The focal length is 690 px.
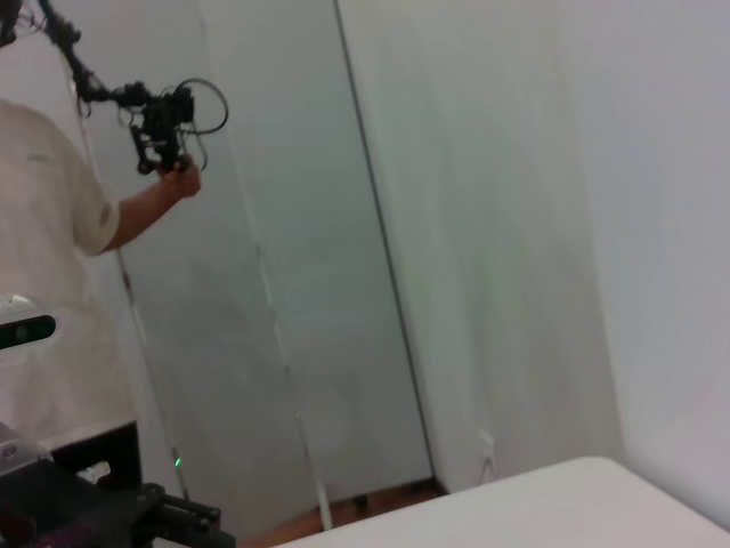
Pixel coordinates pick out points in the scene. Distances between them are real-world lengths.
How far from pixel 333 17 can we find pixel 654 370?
138.6cm

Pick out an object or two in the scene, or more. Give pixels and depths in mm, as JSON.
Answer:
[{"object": "person", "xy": [57, 287], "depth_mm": 1160}]

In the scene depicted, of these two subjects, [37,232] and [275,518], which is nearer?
[37,232]

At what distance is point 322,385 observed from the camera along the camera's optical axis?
2.037m

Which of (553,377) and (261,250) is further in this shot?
(261,250)

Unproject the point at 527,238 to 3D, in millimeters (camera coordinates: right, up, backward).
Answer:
(238, 58, -1065)

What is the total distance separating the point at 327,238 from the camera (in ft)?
6.309

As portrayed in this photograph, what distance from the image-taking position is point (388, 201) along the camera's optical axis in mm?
1761

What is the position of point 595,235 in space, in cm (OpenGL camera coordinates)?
(23.1, 4.1, -72.0)

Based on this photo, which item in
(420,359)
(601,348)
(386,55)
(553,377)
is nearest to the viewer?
(601,348)

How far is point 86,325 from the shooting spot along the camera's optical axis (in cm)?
119.3

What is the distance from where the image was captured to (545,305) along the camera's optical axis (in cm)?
106.7

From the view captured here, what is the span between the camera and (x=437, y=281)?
5.043 ft

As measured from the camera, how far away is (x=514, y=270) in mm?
1137

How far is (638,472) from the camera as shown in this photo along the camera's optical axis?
0.752 metres

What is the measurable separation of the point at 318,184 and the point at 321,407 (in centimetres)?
66.1

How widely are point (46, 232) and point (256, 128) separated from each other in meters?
0.768

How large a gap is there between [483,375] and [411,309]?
1.410ft
